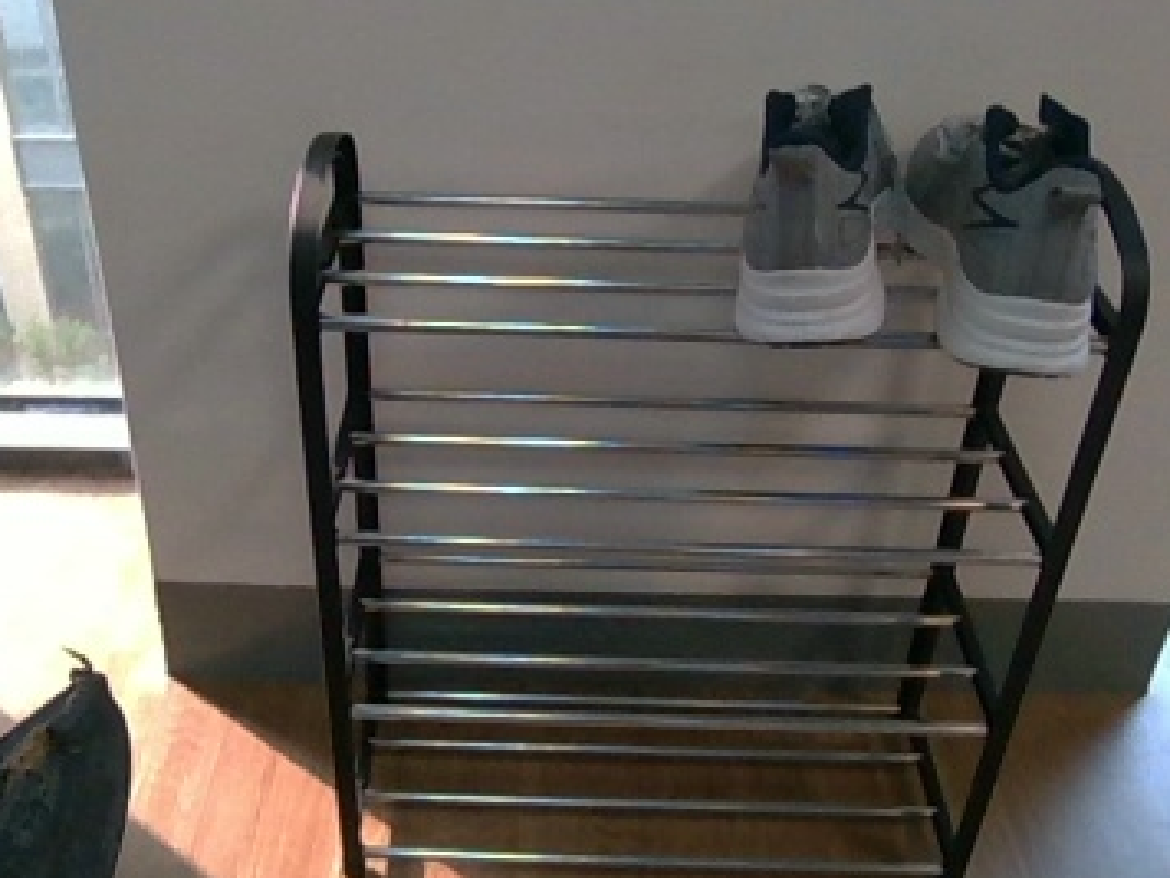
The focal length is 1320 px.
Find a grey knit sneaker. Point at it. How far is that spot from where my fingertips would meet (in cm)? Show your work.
Where the fingertips would meet: pixel (646, 723), depth ≈ 10.2 cm
Grey knit sneaker: pixel (806, 277), depth ≈ 73.6 cm
Ahead = object depth − fingertip depth = 73.6 − 10.2 = 63.4 cm
Right of the fingertips ≈ 14.5 cm
Down from the fingertips ≈ -11.6 cm
Distance = √(ahead² + right² + down²) = √(63.4² + 14.5² + (-11.6)²) = 66.1 cm
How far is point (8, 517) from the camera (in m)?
1.339
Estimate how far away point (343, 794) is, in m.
0.944
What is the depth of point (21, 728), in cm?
9.0
